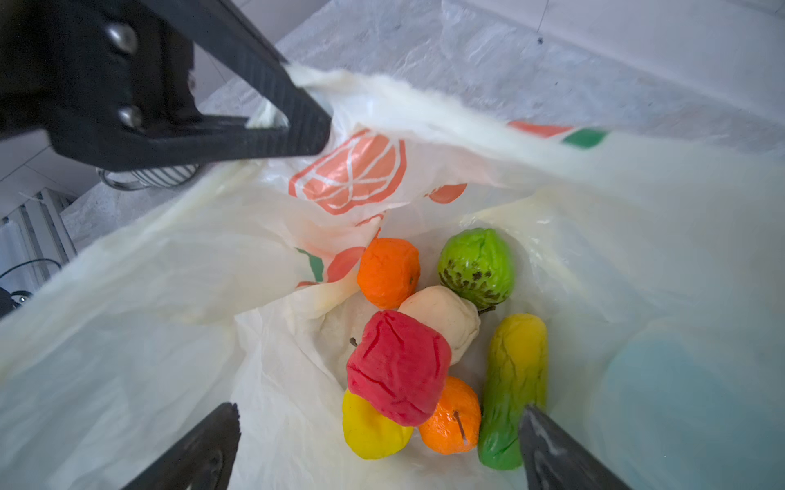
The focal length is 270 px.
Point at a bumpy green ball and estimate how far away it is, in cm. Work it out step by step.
Pixel: (475, 261)
Endpoints: (441, 281), (512, 256)
Apparent size = √((512 − 441)² + (281 − 256)²) = 75 px
Real size ≈ 6.4 cm
Depth = focal length × real size / apparent size = 270 × 6.4 / 75 = 23.0 cm
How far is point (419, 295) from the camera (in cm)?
24.5
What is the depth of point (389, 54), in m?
0.47
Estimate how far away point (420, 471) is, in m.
0.24
